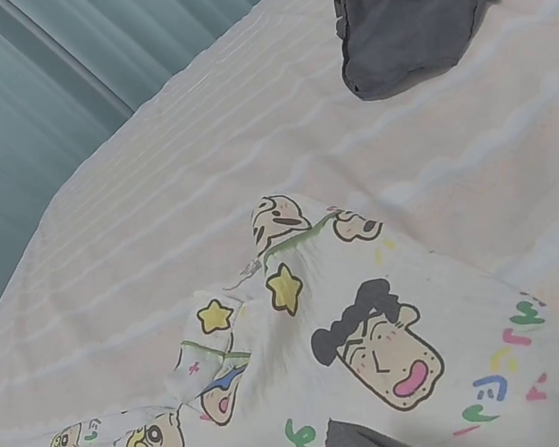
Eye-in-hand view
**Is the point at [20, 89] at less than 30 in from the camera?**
No.

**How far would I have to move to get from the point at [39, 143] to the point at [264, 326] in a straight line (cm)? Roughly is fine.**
My estimate is 156 cm.

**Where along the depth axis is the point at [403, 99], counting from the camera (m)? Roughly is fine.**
Close to 0.28 m.

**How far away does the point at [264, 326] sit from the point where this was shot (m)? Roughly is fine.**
0.16 m, roughly.

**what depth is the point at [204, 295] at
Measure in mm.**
It's about 228 mm away.

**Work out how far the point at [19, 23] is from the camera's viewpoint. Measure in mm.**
I'd say 1041 mm.

